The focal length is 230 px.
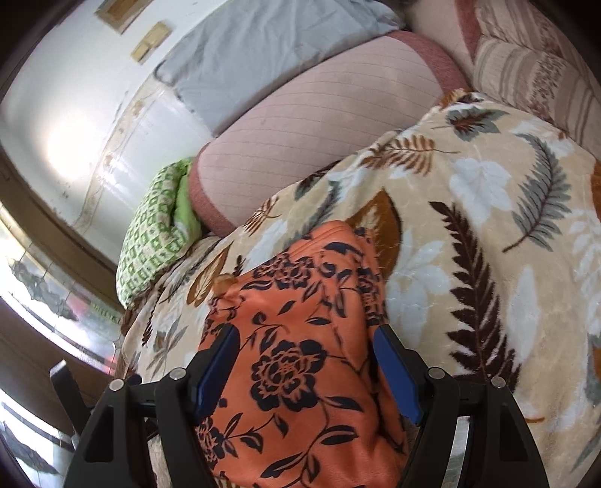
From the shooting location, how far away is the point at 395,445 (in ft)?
0.330

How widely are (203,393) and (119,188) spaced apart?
1175 mm

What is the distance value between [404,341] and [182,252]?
583 millimetres

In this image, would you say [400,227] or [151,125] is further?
[151,125]

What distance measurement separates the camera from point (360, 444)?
10.2cm

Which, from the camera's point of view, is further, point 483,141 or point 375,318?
point 483,141

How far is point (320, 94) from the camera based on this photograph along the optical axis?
402 mm

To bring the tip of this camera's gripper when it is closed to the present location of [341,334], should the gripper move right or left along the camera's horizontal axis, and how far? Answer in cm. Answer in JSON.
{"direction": "right", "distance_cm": 2.7}

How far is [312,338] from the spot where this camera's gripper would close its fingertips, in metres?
0.060

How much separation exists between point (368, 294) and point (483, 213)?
0.482 ft

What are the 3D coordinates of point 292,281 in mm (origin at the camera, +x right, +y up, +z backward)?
(-14, -19, -255)

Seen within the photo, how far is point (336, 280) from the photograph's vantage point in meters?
0.204

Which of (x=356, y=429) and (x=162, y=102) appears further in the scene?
(x=162, y=102)

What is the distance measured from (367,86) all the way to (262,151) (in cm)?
28.1

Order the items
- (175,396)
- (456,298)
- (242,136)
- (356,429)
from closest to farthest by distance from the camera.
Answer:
1. (175,396)
2. (356,429)
3. (456,298)
4. (242,136)

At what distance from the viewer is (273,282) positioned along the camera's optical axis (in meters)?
0.278

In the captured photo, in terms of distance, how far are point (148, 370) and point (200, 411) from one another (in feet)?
1.808

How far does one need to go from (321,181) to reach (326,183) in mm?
15

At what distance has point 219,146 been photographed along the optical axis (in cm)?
52.0

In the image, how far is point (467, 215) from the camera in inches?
7.68

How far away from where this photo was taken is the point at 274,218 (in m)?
0.458

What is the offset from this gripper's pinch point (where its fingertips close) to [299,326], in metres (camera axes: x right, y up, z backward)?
(-0.006, -0.019, -0.069)

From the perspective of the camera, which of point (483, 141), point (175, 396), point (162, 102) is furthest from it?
point (162, 102)

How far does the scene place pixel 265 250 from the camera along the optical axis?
0.400 metres

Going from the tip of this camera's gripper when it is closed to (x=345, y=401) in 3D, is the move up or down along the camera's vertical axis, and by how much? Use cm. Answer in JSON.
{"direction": "down", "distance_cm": 5.2}

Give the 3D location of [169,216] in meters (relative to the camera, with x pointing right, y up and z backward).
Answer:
(-0.399, 0.142, -0.588)

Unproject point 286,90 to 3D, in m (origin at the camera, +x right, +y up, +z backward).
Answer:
(-0.043, 0.417, -0.437)
